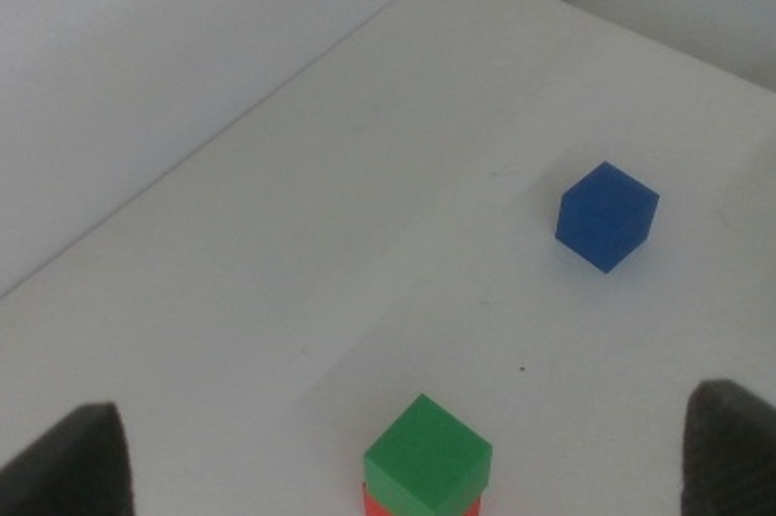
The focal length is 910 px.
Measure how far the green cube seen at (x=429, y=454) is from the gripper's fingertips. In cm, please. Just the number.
37.7

